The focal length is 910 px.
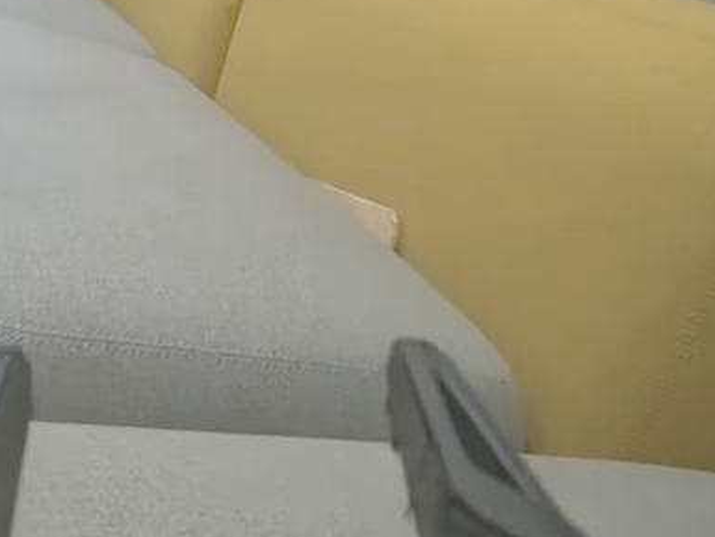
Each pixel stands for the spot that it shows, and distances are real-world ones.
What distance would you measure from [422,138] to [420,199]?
0.079 metres

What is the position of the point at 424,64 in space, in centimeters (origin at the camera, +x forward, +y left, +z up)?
(112.9, -7.6, 24.6)

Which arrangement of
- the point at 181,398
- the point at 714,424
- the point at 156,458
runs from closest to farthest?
the point at 156,458, the point at 181,398, the point at 714,424

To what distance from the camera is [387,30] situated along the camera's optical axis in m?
1.220

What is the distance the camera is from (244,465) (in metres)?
0.437

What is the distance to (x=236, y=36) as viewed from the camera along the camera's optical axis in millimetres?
1651

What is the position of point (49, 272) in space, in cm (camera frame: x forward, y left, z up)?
(61.1, 21.5, -0.2)

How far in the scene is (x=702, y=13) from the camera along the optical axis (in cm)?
89.5

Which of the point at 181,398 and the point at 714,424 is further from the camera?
the point at 714,424

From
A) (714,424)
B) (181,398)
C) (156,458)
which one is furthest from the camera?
(714,424)

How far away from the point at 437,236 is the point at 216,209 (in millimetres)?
299

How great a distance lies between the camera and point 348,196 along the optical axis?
118.0 centimetres

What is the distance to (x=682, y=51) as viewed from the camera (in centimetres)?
84.7

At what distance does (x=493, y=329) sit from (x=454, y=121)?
25.9 cm

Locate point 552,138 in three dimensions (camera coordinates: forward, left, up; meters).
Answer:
(0.924, -0.184, 0.125)

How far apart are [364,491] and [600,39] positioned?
0.614 meters

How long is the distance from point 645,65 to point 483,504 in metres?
0.841

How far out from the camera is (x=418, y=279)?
92.8 centimetres

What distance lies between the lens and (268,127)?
146.3cm

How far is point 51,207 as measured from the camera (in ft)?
2.273

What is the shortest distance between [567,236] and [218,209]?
1.058 feet

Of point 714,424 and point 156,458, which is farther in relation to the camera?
point 714,424
